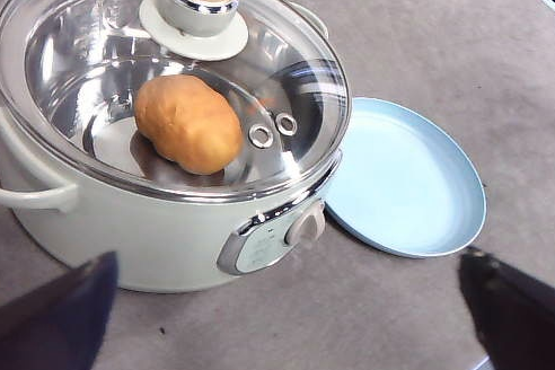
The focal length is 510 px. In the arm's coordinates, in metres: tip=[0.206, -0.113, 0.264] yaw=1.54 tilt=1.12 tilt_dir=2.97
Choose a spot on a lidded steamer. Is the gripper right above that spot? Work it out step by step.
Lidded steamer: at (165, 196)
Spot straight below the gripper: below the picture
Gap right in the picture ~ -0.037 m
Gap up in the picture ~ 0.108 m
Picture right, in the arm's axes = (cos(yaw), sin(yaw)) = (cos(1.54), sin(1.54)) = (0.031, 1.000)
Picture up, in the arm's axes = (-sin(yaw), cos(yaw)) = (-1.000, 0.031)
Move = gap right * picture right + gap up * picture up = -0.037 * (0.031, 1.000) + 0.108 * (-1.000, 0.031) = (-0.109, -0.034) m
Target = tip + move = (0.206, -0.113) + (-0.109, -0.034) = (0.097, -0.147) m
Length of the move = sqrt((-0.109)**2 + (-0.034)**2) = 0.114 m
Lined up (within 0.02 m)? 0.114 >= 0.02, so no
